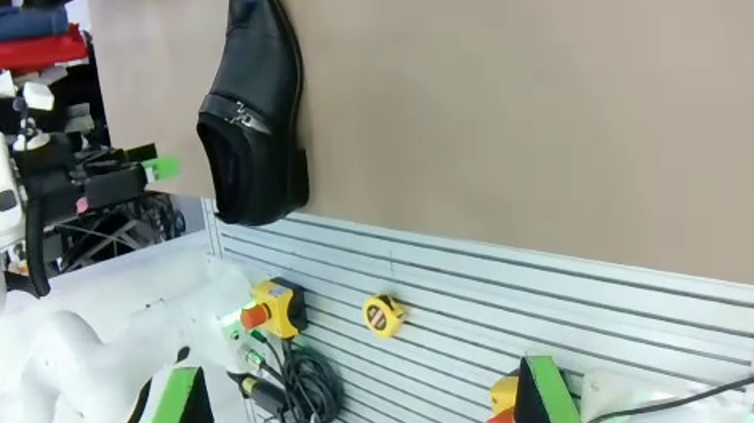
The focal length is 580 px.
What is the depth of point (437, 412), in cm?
80.0
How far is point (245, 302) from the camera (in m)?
1.04
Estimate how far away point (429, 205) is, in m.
0.52
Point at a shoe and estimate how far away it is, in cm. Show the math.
Position in the image: (252, 104)
Edge pixels: (205, 100), (301, 95)
Size in pixels = sqrt((301 - 205)^2 + (100 - 95)^2) = 96 px
Actual size ≈ 10.3 cm
Depth = focal length * actual size / size in pixels = 580 * 10.3 / 96 = 62.2 cm
